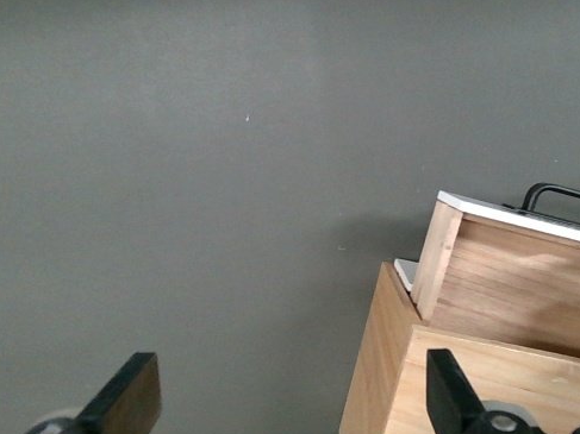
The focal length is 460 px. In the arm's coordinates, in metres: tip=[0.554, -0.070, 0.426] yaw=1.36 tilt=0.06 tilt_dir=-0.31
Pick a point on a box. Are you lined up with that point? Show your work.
Box: at (392, 416)
Spot straight below the gripper: (318, 207)
Error right in the image ≈ 0.068 m
Error up in the image ≈ -0.165 m
Image right, in the arm's axes = (cos(yaw), sin(yaw)) = (cos(1.36), sin(1.36)) = (0.209, 0.978)
Image up, in the arm's axes = (-sin(yaw), cos(yaw)) = (-0.978, 0.209)
Move = error right × image right + error up × image up = 0.068 × (0.209, 0.978) + (-0.165) × (-0.978, 0.209) = (0.176, 0.032) m
Target = tip + move = (0.554, -0.070) + (0.176, 0.032) = (0.730, -0.038) m
Distance to move = √(0.176² + 0.032²) = 0.179 m
Lined up (within 0.02 m)? 0.179 ≥ 0.02, so no
